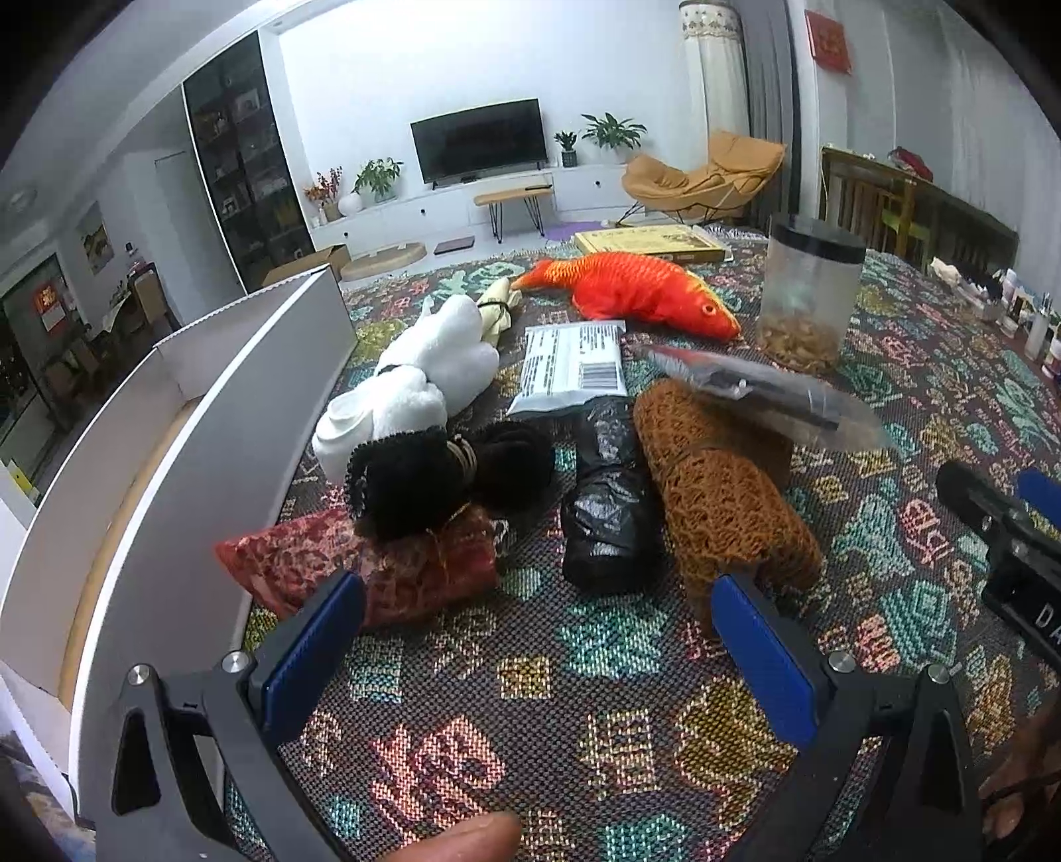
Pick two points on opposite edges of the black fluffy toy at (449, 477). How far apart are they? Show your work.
Actual size: about 3.7 cm
Edge pixels: (439, 428), (457, 510)
Size in pixels = sqrt((457 - 439)^2 + (510 - 428)^2) = 84 px
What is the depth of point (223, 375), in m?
0.21
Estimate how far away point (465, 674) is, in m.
0.17
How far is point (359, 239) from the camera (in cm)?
247.5
